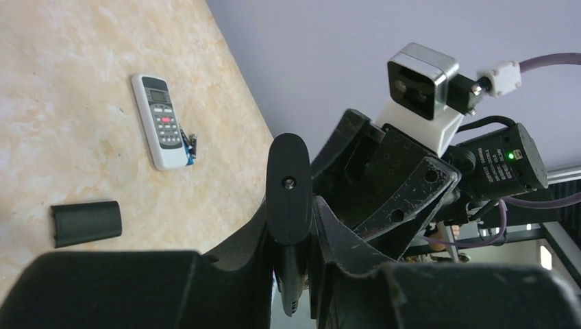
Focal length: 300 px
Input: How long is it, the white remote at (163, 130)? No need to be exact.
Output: around 132 millimeters
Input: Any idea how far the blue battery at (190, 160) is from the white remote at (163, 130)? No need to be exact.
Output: The distance is about 65 millimeters.
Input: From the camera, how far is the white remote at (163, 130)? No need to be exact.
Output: It's about 405 millimeters away.
